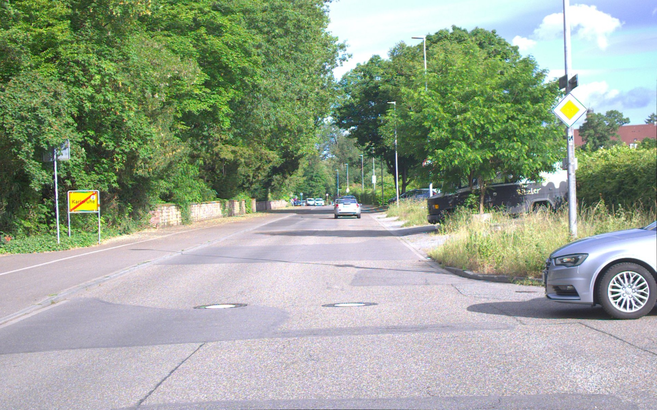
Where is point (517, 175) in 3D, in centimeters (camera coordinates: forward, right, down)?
(3917, 640, -84)

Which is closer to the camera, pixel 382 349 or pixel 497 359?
pixel 497 359

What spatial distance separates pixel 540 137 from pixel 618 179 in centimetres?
319

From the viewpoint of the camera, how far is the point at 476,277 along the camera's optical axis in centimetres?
2100

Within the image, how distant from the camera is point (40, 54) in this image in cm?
3354

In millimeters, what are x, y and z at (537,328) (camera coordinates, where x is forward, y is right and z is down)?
(12225, 2198, 1325)

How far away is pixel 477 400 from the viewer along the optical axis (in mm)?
7913

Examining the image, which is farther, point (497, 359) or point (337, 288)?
point (337, 288)

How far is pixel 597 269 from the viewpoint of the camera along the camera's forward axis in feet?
41.7

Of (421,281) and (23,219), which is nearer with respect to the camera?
(421,281)

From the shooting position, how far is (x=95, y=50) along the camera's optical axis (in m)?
38.5

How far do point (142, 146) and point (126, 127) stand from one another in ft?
14.6

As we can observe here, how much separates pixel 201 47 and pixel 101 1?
1118 cm

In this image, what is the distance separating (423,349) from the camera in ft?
34.9

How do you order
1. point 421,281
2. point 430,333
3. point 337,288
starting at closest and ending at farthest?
point 430,333 → point 337,288 → point 421,281

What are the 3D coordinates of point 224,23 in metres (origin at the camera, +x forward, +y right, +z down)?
(55.73, -4.81, -8.38)

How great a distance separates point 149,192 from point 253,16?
379 inches

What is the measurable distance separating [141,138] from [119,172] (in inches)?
96.6

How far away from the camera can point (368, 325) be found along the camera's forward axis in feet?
43.4

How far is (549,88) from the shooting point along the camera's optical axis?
127ft

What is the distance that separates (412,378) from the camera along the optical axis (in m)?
8.97

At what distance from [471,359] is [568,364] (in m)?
0.82

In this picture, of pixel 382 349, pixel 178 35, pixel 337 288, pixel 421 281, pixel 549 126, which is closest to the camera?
pixel 382 349
